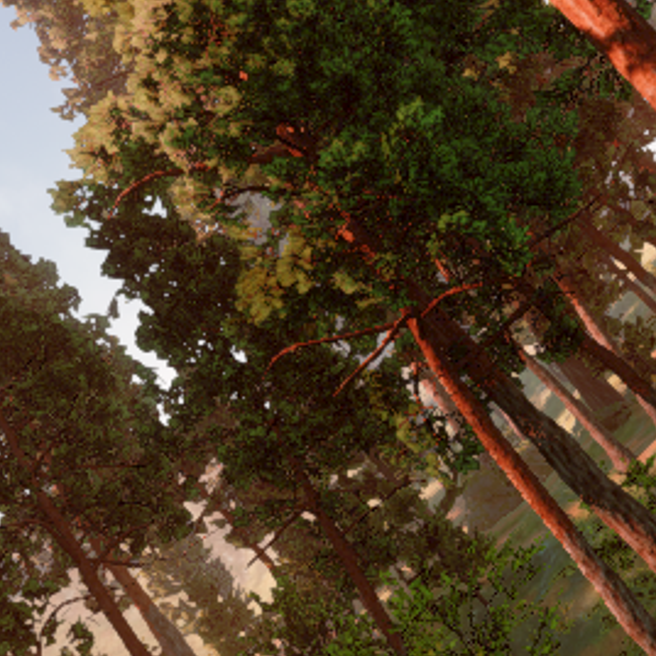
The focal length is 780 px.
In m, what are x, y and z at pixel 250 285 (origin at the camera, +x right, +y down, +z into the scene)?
(-1.80, -0.92, 18.17)

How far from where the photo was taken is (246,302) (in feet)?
62.9

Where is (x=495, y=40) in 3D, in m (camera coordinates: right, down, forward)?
(3.72, -6.34, 18.33)

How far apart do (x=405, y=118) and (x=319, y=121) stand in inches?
235

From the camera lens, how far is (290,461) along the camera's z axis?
27.1 m

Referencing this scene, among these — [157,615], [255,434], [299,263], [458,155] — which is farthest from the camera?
[157,615]

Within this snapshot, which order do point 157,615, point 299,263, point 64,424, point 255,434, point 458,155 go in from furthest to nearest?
1. point 157,615
2. point 64,424
3. point 255,434
4. point 299,263
5. point 458,155

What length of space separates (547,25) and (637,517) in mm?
11663

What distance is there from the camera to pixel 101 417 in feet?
104

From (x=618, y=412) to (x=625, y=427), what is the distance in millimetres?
1158

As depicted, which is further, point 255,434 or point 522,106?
point 522,106

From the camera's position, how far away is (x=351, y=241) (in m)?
21.0

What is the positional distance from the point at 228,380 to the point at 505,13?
12005 millimetres

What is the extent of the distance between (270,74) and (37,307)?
34432 millimetres

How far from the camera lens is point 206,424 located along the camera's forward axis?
52.5 metres

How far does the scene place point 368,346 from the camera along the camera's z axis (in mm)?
22404

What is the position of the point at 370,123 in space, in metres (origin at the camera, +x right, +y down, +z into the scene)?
(0.84, -4.05, 16.31)

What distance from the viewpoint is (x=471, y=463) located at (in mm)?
18270

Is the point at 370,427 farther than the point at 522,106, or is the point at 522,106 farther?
the point at 522,106

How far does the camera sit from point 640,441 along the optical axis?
146 ft

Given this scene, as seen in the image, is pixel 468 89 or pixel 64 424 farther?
pixel 64 424

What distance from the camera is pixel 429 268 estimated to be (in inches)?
1046

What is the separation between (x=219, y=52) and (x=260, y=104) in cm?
147
